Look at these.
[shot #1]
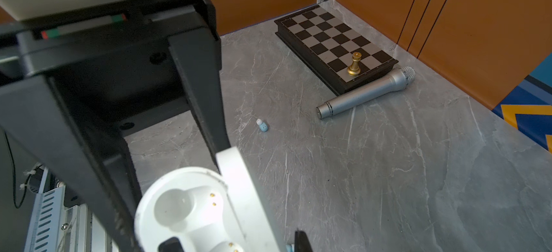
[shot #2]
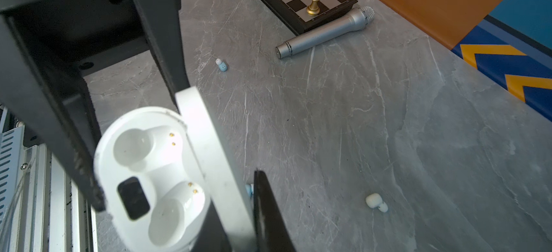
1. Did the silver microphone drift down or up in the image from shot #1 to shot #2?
Up.
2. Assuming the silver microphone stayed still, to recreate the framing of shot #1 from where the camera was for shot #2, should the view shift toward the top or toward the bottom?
Toward the top.
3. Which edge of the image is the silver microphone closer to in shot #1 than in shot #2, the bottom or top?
Bottom.
